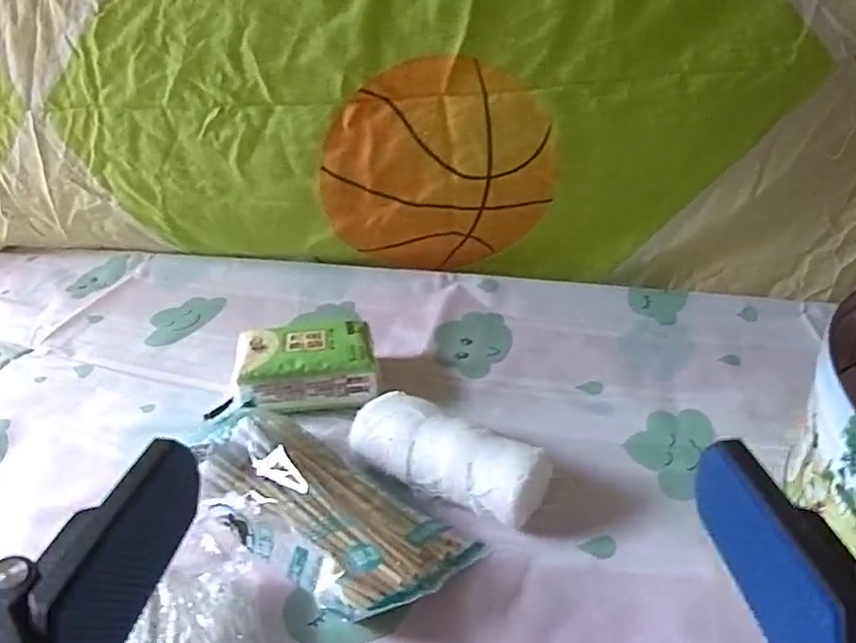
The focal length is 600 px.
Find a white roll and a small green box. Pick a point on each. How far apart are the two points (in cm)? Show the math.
White roll: pixel (432, 451), depth ≈ 22.4 cm
Small green box: pixel (295, 366), depth ≈ 27.5 cm
Offset in the image plane ≈ 7.0 cm
Depth offset = 27.5 − 22.4 = 5.1 cm
Total distance = √(offset in the image plane² + depth offset²) = √(7.0² + 5.1²) = 8.7 cm
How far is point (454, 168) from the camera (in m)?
0.359
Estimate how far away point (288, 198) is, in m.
0.387
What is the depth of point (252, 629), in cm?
16.5
